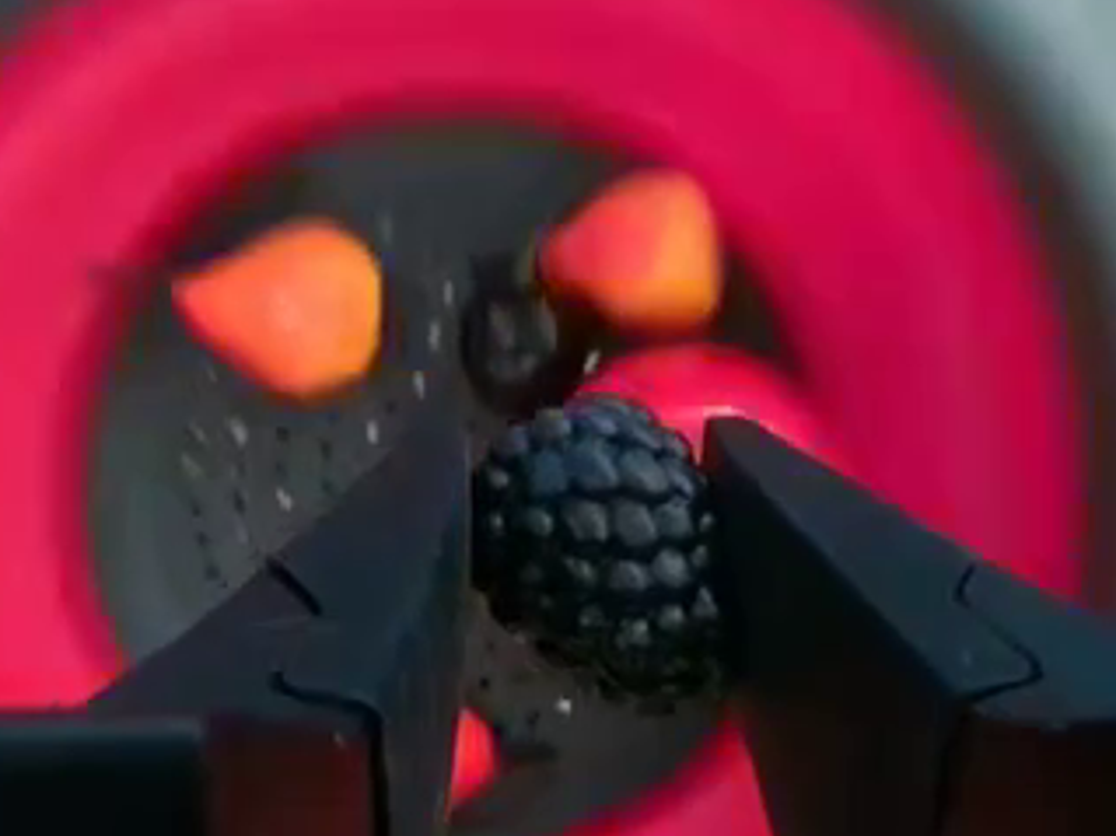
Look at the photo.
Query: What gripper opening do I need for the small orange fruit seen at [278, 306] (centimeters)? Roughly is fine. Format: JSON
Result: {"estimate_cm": 3}
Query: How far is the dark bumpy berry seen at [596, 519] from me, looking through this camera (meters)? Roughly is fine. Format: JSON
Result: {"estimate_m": 0.09}
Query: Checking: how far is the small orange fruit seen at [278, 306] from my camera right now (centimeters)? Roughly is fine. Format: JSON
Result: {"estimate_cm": 20}
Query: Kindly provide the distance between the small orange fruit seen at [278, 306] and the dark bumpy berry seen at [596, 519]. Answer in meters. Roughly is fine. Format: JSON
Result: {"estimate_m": 0.12}
